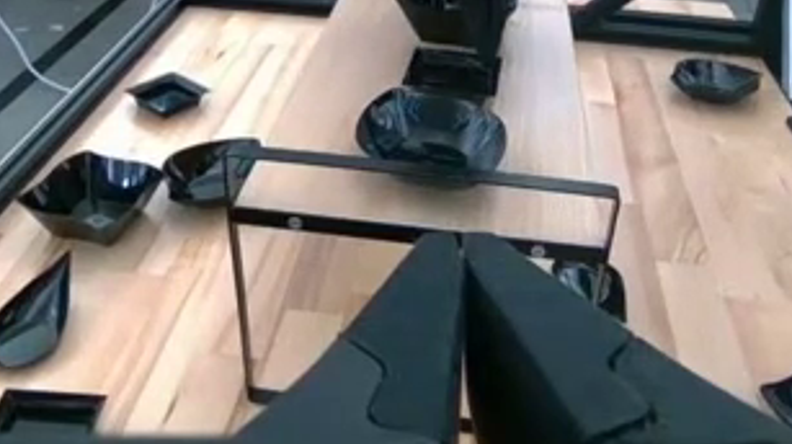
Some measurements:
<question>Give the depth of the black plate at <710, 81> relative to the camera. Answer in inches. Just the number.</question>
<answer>35.9</answer>
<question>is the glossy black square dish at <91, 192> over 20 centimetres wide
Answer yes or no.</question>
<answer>no</answer>
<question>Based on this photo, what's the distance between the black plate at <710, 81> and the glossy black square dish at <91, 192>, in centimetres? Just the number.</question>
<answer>64.6</answer>
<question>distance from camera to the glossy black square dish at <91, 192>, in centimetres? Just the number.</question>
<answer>66.1</answer>
